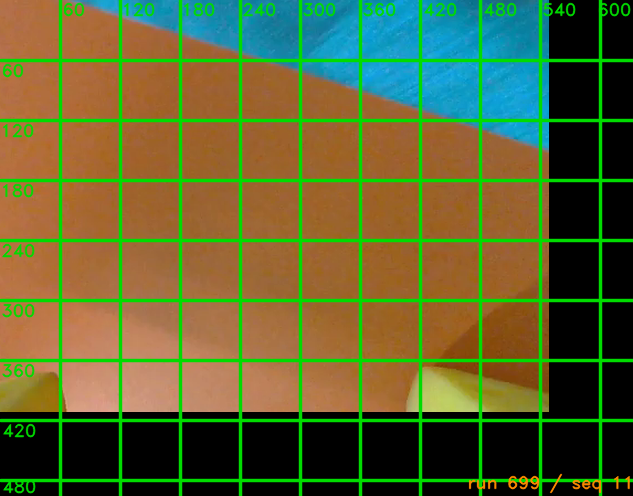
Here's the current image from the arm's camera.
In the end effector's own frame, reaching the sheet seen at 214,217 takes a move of 1 cm to the left, 3 cm up and 2 cm forward.
